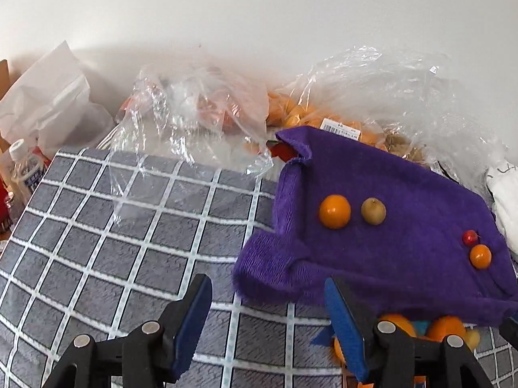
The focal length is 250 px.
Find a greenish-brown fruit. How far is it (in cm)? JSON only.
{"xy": [374, 211], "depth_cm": 23.2}
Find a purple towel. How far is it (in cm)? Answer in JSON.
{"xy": [389, 227], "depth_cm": 24.9}
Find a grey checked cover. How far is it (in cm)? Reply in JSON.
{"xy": [120, 251], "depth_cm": 17.7}
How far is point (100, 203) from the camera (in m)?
0.201
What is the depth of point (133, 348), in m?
0.061
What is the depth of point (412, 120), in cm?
34.8
